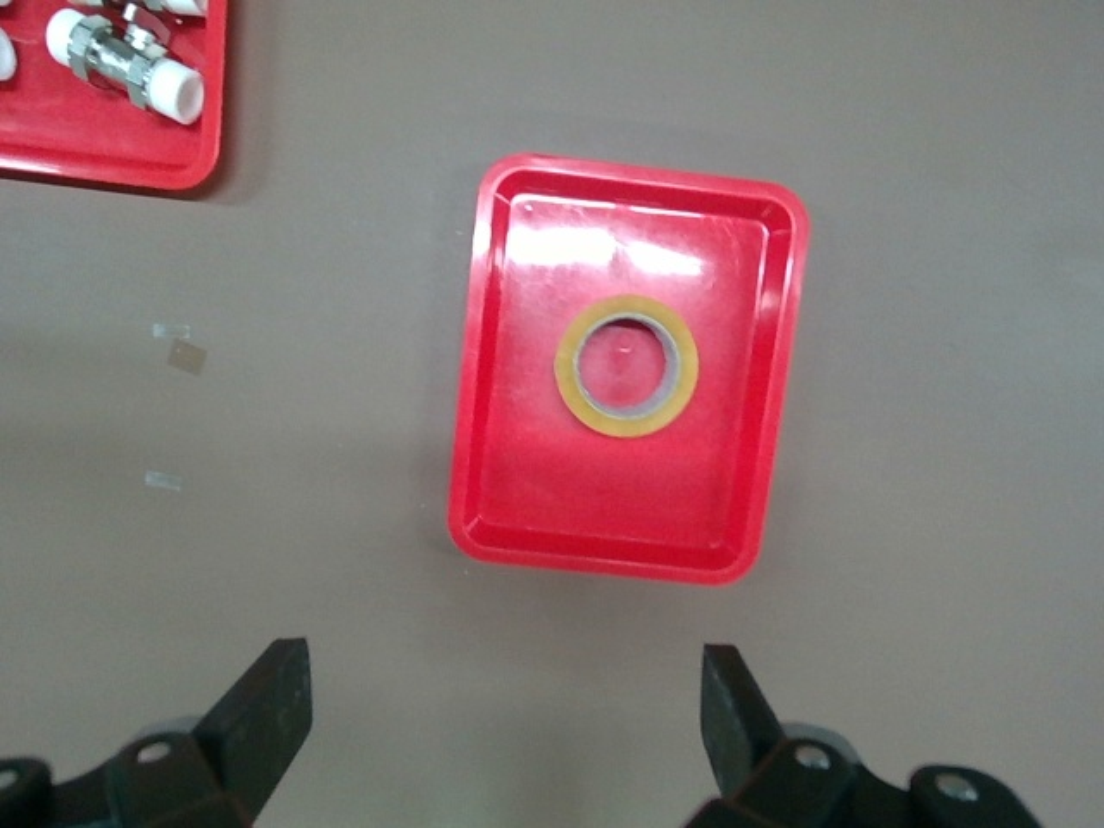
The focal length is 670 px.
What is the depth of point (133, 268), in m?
0.555
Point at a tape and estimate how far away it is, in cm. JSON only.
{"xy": [627, 366], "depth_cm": 56.8}
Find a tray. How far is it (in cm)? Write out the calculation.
Pixel: (501, 501)
Opposite edges: (603, 571), (647, 168)
Size in pixels = sqrt((647 - 603)^2 + (571 - 168)^2) = 405 px
Real size ≈ 32.7 cm
Depth = focal length * real size / size in pixels = 670 * 32.7 / 405 = 54.1 cm
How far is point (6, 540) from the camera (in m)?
0.585
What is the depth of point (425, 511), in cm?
58.4
